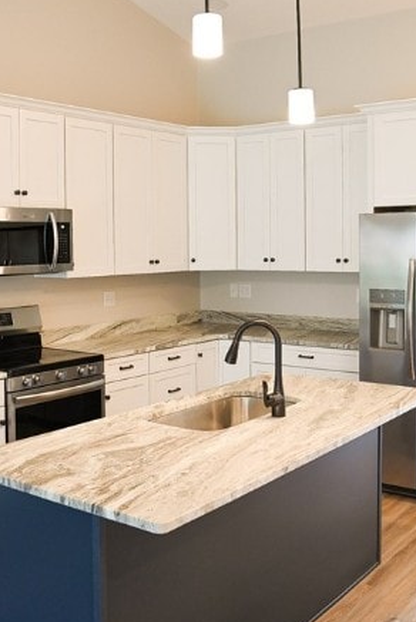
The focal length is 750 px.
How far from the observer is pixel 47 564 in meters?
2.29

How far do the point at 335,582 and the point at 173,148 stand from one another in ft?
11.0

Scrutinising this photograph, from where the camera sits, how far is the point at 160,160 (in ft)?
17.8

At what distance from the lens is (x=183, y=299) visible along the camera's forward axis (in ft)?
20.5

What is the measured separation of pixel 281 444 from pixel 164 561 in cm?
55

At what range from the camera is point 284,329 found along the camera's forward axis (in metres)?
5.81

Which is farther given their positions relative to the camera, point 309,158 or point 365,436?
point 309,158

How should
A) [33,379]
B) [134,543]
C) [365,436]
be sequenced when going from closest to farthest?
[134,543] < [365,436] < [33,379]

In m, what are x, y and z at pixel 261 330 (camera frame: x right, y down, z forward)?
(0.39, 0.14, 5.59)

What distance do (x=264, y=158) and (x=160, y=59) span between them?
1.22m

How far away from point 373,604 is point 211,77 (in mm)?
4344

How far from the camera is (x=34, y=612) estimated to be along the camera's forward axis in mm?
2344

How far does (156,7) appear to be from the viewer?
18.3 feet

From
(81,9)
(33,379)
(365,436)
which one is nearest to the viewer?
(365,436)

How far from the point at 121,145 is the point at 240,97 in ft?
4.68

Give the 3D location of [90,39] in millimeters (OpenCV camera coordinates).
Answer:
(-845, -1957, 5226)

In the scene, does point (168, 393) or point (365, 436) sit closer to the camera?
point (365, 436)

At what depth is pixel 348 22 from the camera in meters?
5.44

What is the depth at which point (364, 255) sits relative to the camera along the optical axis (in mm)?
4666

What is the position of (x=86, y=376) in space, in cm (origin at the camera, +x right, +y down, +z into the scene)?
(-73, 39, 448)

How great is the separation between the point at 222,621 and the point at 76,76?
12.6 ft

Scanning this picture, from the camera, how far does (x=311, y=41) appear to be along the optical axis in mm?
5646
